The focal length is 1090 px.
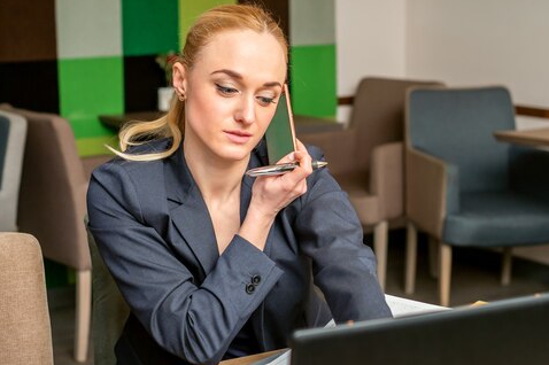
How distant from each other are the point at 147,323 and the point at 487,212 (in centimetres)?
305

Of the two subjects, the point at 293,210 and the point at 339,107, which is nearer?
the point at 293,210

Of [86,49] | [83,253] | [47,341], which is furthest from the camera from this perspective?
[86,49]

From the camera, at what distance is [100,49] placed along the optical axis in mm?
5146

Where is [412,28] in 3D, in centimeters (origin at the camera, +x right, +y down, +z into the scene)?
(78, -87, 612)

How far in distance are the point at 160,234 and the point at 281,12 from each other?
380 cm

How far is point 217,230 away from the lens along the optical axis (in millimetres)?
2039

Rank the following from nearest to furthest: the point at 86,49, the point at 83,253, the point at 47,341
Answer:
the point at 47,341 → the point at 83,253 → the point at 86,49

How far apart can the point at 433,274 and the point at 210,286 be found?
3.77 m

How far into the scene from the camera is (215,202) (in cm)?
206

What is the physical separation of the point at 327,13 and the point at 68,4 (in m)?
1.45

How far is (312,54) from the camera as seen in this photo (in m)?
5.79

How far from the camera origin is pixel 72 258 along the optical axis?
168 inches

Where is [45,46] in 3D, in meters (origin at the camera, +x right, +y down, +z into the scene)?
(-1.05, -0.62, 4.99)

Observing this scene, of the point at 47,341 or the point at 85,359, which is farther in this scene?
the point at 85,359

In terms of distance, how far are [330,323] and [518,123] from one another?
3679mm

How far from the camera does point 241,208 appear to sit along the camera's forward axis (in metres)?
2.06

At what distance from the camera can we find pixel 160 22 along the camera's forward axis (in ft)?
17.4

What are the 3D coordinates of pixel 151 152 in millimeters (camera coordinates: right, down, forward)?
(-236, -58, 2085)

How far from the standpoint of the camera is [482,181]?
5.16 metres

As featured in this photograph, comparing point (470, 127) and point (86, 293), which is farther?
point (470, 127)

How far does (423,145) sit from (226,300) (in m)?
3.34

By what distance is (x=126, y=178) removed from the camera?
1992 mm
